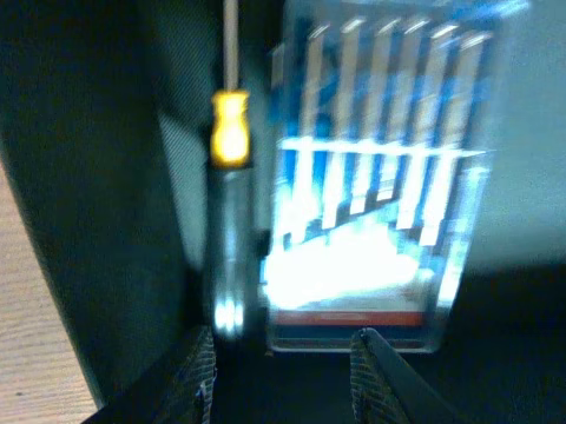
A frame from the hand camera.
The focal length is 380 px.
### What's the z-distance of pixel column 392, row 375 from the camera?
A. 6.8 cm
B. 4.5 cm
A. 6.8 cm

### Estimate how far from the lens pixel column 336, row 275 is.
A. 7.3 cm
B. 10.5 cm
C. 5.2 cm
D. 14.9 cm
D. 14.9 cm

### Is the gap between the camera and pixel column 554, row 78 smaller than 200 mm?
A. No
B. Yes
B. Yes

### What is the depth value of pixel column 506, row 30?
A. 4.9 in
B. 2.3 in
A. 4.9 in

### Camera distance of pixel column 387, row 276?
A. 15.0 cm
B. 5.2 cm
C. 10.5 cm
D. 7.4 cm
A. 15.0 cm

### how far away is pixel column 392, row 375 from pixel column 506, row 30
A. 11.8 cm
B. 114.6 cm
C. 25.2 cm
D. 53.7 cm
A. 11.8 cm

